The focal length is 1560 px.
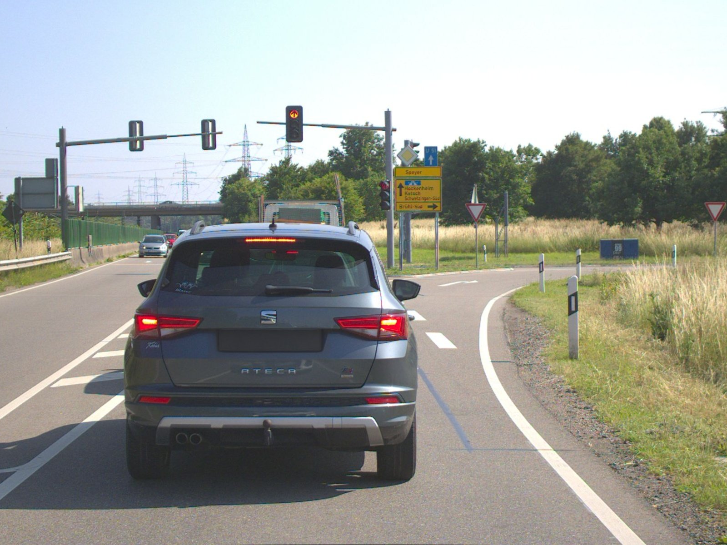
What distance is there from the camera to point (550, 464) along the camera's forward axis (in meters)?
10.7

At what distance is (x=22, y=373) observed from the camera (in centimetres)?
1715

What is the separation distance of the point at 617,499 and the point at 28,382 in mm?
8596

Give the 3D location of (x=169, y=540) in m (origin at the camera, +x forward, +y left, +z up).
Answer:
(8.14, 1.02, -1.39)

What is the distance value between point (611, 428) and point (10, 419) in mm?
4979

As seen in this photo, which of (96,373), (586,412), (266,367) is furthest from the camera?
(96,373)

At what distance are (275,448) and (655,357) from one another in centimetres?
1189

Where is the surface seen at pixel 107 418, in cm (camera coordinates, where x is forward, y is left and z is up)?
(1299, 214, -121)

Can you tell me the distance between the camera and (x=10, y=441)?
37.9 ft

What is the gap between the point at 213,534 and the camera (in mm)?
8205

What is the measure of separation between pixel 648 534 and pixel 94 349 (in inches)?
526

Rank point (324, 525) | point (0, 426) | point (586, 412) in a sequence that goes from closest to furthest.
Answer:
point (324, 525), point (0, 426), point (586, 412)

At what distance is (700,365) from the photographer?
19.5m

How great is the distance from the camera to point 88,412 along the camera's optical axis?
1334cm

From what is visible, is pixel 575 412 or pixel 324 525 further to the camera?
pixel 575 412

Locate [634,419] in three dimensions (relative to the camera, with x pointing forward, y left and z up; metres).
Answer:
(13.19, -2.29, -1.24)

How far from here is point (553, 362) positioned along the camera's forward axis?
1972 centimetres

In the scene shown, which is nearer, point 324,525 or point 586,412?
point 324,525

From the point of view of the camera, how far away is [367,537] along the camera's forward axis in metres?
8.01

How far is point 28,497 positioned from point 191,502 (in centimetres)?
97

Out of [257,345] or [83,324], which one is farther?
[83,324]

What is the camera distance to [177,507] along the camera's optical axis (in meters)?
8.92

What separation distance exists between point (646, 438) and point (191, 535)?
196 inches
